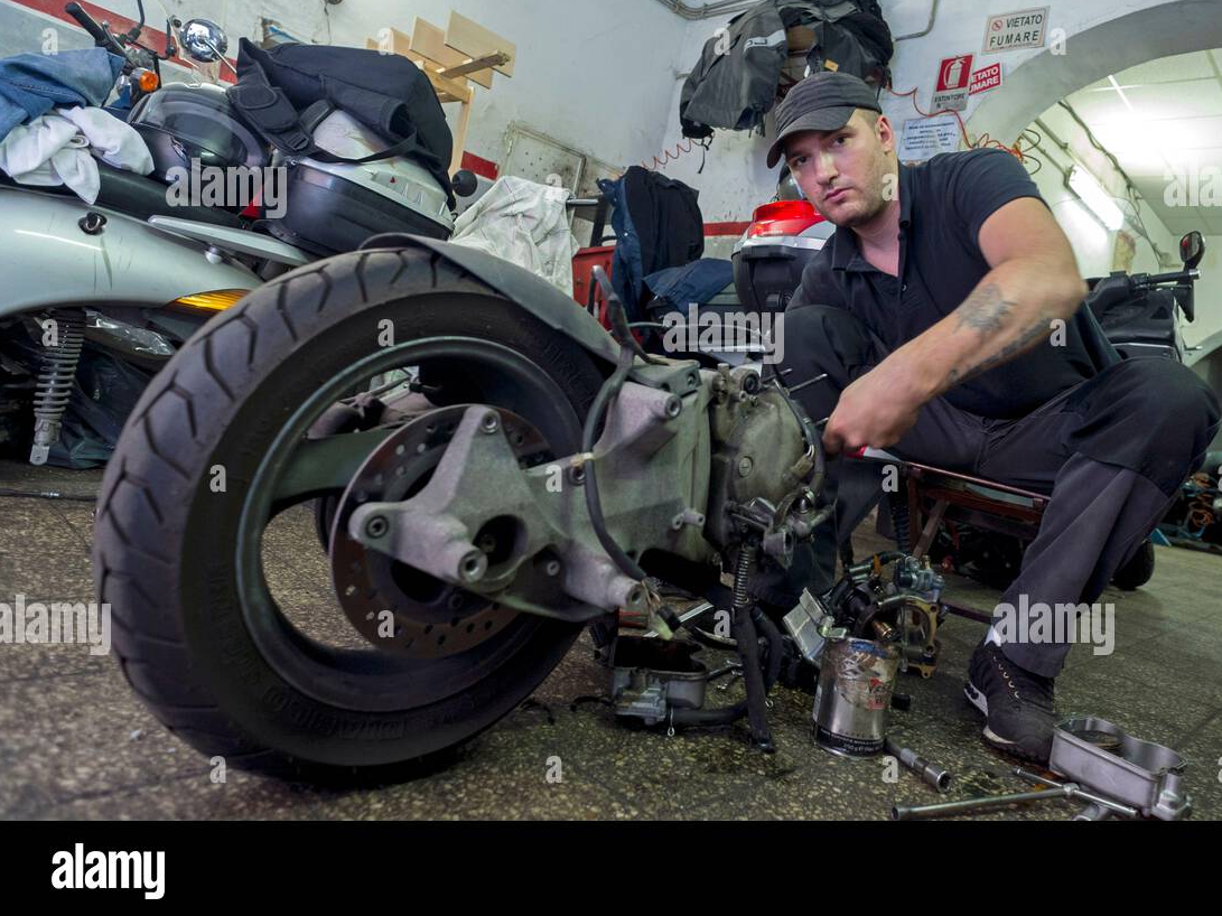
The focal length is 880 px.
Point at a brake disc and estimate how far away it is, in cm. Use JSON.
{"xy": [397, 582], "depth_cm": 88.9}
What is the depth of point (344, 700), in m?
0.85
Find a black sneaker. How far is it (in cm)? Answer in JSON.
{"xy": [1013, 703], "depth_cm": 125.7}
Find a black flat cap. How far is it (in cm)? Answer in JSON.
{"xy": [820, 108], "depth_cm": 150.0}
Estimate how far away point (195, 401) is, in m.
0.79
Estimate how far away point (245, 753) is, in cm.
81.2
